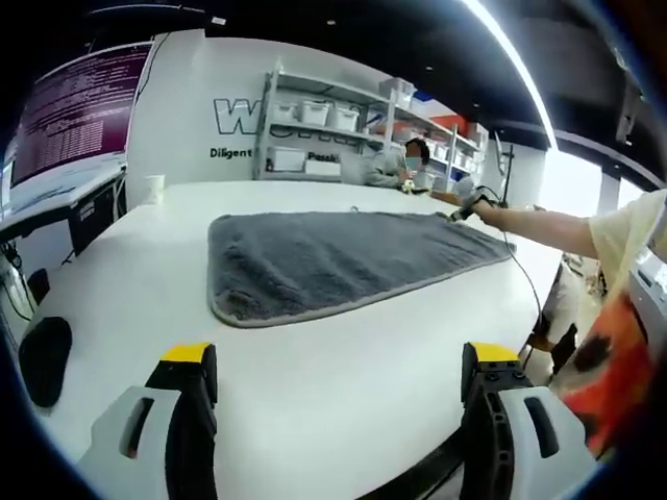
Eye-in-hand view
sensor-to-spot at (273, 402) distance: 11 centimeters.
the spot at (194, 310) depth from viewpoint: 17 centimeters.
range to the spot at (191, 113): 178 centimeters.
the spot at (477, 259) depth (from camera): 37 centimeters.
